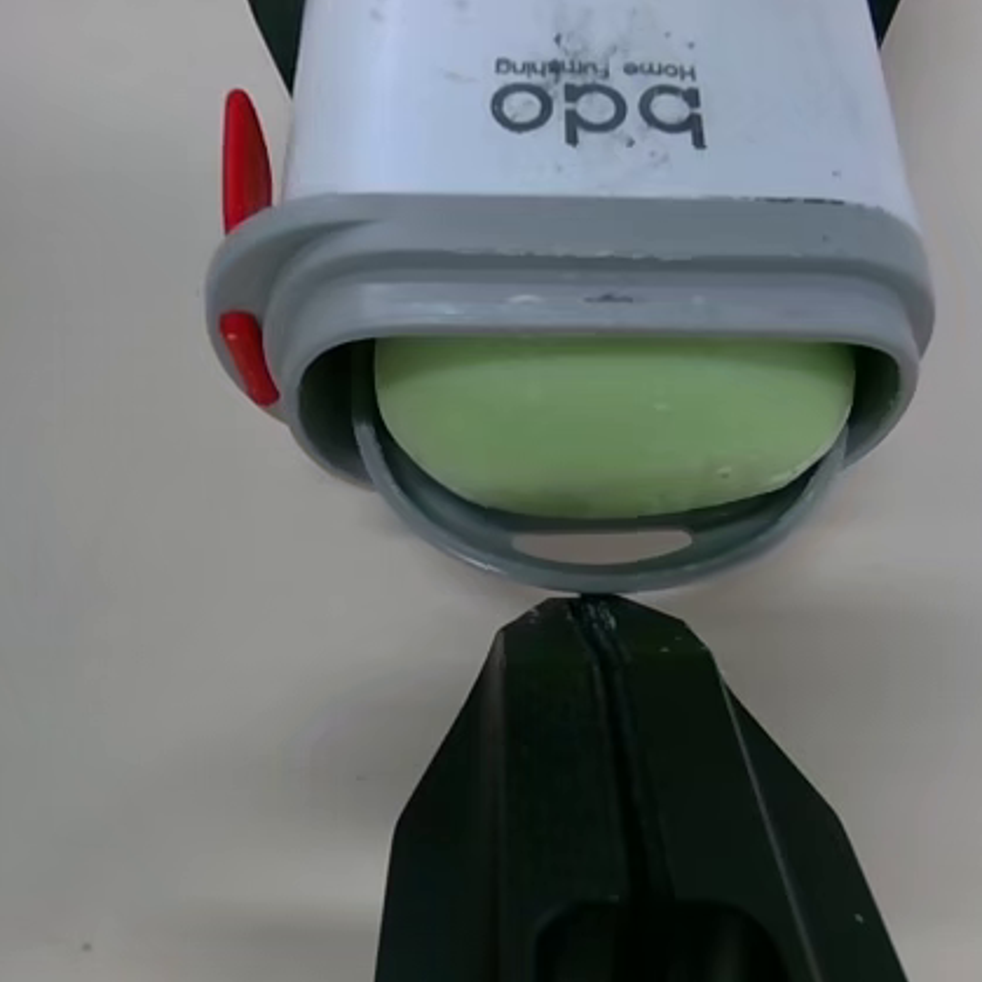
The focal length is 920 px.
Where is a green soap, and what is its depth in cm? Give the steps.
Pixel: (537, 427)
Edges: (387, 427), (842, 427)
Size in pixels = 842 − 387 = 455 px
Real size ≈ 4.6 cm
Depth = focal length × real size / size in pixels = 920 × 4.6 / 455 = 9.3 cm
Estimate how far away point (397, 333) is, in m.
0.082
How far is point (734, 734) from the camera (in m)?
0.070
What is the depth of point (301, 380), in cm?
8.9
